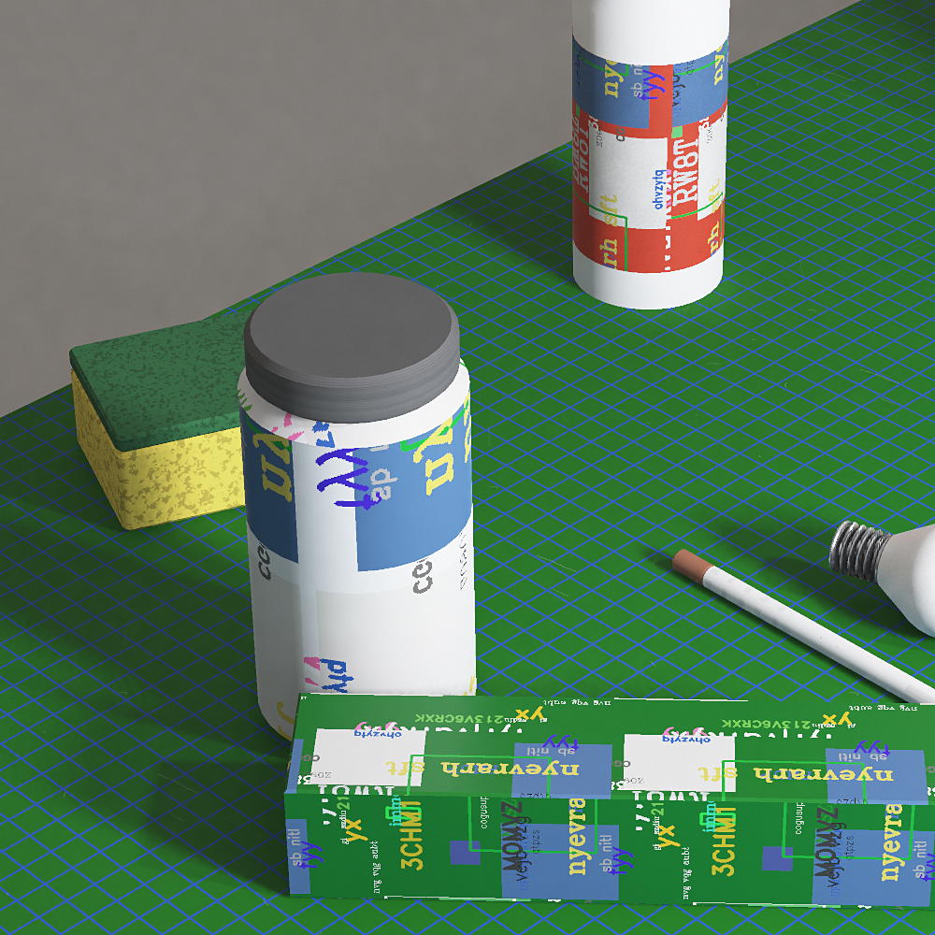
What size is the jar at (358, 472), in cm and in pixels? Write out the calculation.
Actual span ≈ 12.2 cm
Endpoints: (346, 272), (373, 693)
Span in the image = √((373 − 346)² + (693 − 272)²) = 422 px
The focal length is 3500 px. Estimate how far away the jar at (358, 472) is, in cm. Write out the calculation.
Depth = focal length × actual span ÷ span in the image = 3500 × 12.2 ÷ 422 = 101.2 cm
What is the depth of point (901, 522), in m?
1.13
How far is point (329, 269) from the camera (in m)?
1.27
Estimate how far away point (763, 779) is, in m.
0.96
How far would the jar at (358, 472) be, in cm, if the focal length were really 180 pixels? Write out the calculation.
Depth = focal length × actual span ÷ span in the image = 180 × 12.2 ÷ 422 = 5.2 cm
